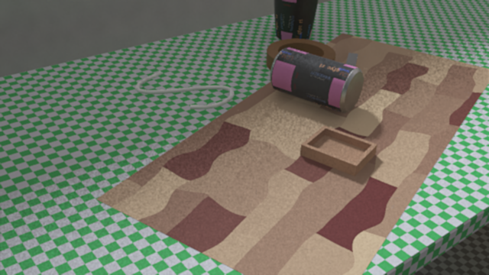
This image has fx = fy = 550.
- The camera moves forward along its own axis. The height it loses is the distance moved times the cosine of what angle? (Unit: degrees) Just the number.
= 58
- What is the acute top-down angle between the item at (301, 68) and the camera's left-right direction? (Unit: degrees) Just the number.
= 36
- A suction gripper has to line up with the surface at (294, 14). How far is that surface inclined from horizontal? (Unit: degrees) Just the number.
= 85
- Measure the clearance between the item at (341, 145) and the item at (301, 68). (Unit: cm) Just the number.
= 5.1
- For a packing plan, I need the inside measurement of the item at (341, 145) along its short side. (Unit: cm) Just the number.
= 5.0
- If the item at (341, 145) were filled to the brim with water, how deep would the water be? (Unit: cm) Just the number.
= 1.0
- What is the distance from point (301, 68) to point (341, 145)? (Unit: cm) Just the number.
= 13.9
